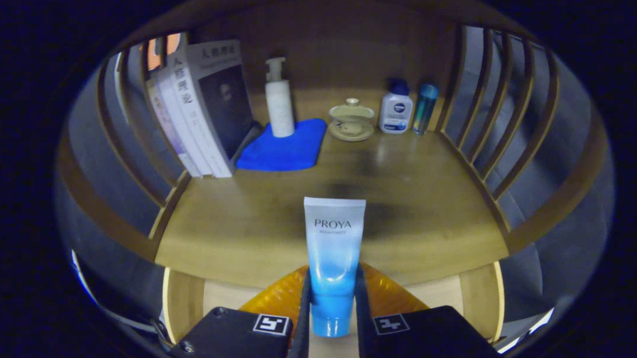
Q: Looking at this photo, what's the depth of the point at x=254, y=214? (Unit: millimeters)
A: Approximately 216 mm
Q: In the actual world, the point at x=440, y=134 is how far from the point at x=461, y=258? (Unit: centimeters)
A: Approximately 30.4 cm
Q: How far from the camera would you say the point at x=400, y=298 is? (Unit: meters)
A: Approximately 0.077 m
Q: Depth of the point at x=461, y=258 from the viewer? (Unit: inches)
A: Approximately 5.9 in
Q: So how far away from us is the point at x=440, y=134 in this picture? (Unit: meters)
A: Approximately 0.337 m
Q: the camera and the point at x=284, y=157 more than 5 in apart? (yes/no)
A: Yes
